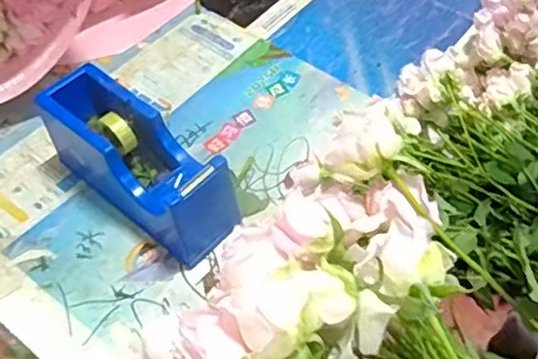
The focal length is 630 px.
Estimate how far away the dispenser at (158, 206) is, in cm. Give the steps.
Edge pixels: (53, 84), (229, 233)
Actual size ~ 22.8 cm
Size in the image = sqrt((229 - 53)**2 + (233 - 84)**2) = 231 px
Distance from the camera = focal length * actual size / size in the image = 630 * 22.8 / 231 = 62.2 cm
